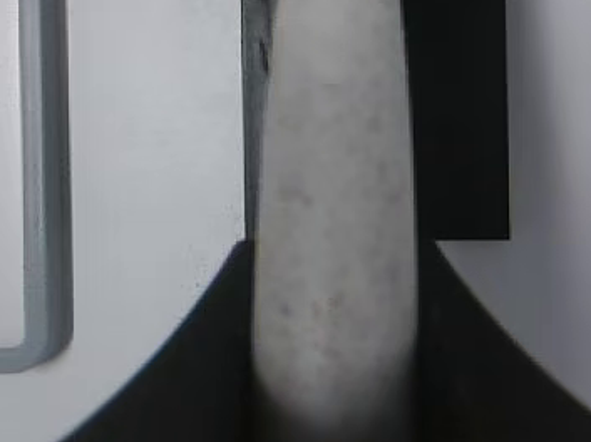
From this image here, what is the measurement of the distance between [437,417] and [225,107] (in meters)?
0.175

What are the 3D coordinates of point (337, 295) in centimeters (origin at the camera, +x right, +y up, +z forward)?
(0.4, -0.8, 8.6)

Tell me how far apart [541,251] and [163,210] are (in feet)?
0.373

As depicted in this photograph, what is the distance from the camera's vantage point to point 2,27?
0.248 metres

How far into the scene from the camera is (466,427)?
2.95 inches

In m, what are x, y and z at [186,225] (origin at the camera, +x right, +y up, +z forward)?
(-0.033, -0.001, 0.253)

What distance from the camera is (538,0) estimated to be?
23.1cm

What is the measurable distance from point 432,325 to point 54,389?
19.7 centimetres

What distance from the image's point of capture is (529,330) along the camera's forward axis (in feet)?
0.796

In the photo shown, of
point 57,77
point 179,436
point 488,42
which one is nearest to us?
point 179,436

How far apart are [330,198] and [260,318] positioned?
1.5 cm

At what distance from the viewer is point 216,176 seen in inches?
9.84

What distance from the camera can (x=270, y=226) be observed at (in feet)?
0.300

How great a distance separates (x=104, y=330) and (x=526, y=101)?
14.5cm

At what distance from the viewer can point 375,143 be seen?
0.294ft

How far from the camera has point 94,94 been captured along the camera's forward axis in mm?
252

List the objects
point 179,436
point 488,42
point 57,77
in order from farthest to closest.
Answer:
point 57,77 → point 488,42 → point 179,436

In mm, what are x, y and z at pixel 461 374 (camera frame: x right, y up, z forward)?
(17, -15, 83)

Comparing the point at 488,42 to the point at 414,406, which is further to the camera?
the point at 488,42

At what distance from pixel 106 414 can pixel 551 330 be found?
187 mm

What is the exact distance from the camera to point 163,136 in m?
0.251

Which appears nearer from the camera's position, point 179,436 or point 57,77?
point 179,436

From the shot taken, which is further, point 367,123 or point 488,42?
point 488,42
